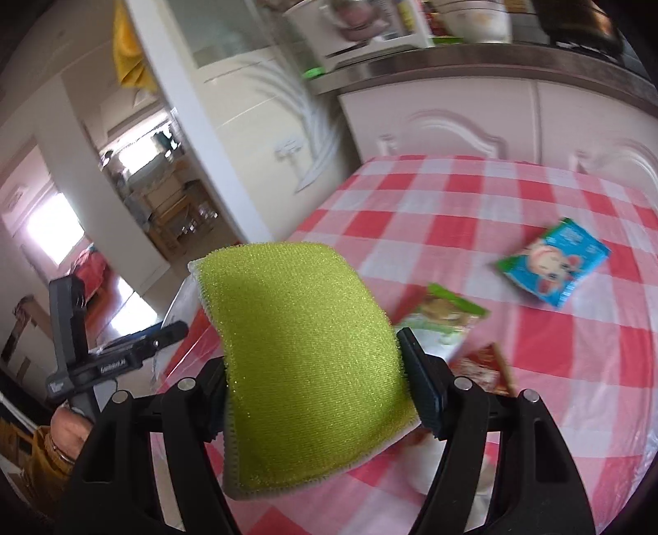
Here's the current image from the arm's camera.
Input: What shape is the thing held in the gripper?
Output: Roughly rectangular, with rounded corners
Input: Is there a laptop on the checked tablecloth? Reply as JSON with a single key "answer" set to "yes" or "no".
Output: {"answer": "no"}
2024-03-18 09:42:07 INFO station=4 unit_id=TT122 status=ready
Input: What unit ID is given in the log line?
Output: TT122
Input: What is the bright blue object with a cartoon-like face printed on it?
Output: A small snack or candy packet
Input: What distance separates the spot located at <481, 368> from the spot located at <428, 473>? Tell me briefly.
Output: ~78 millimetres
